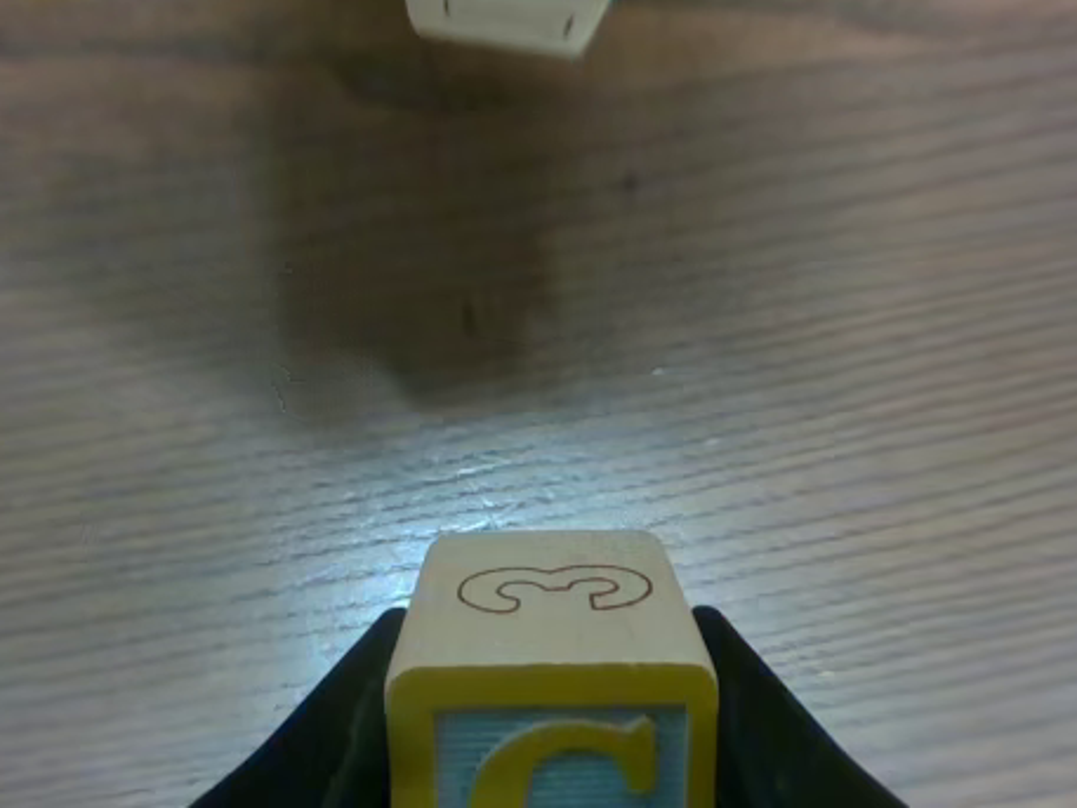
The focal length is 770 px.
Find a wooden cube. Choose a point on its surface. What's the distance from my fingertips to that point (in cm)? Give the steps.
Where the fingertips would meet: at (530, 656), depth ≈ 9.5 cm
Wooden cube: at (550, 677), depth ≈ 6.5 cm
Ahead = object depth − fingertip depth = 6.5 − 9.5 = -3.0 cm
Right of the fingertips ≈ 0.2 cm
Down from the fingertips ≈ -0.9 cm
Distance = √(ahead² + right² + down²) = √((-3.0)² + 0.2² + (-0.9)²) = 3.1 cm
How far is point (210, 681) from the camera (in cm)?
14.6
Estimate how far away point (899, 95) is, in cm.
14.3
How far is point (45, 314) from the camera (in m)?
0.13
